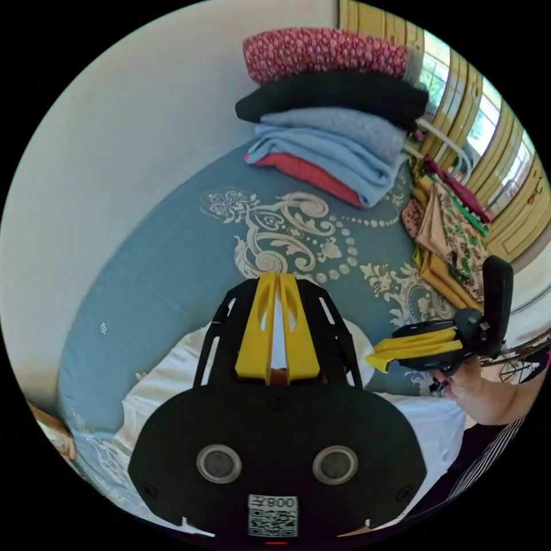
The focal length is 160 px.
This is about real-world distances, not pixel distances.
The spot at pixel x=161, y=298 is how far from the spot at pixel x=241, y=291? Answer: 9 in
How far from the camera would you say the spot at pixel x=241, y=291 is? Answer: 4 in
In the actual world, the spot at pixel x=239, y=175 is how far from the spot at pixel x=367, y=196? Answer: 12 in
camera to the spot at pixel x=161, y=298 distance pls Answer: 9 in
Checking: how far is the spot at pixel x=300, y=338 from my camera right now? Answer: 3 in
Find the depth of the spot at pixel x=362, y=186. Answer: 9 in
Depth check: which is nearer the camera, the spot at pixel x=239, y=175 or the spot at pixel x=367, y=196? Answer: The spot at pixel x=367, y=196
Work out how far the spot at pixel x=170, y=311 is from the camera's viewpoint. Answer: 9 in
